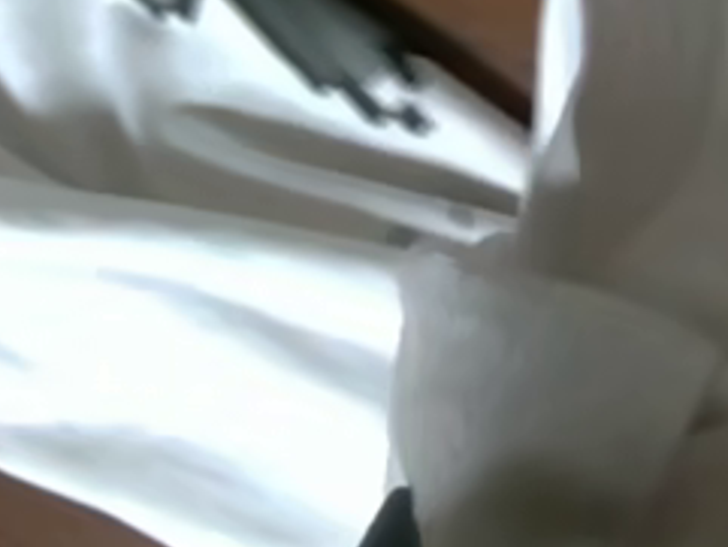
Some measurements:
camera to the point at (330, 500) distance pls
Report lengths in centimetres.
About 21.5 centimetres.
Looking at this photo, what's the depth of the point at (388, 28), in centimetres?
Its depth is about 19.6 centimetres.
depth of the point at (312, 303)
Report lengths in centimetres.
I'd estimate 20.1 centimetres.
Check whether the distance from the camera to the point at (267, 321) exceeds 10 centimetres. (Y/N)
Y
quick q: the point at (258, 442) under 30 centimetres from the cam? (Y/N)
Y
